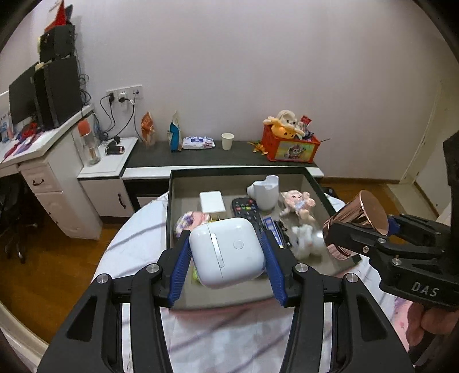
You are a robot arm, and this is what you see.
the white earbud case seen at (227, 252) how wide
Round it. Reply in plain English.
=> Approximately 4 centimeters.
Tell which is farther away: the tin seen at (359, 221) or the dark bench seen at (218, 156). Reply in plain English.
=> The dark bench is the more distant one.
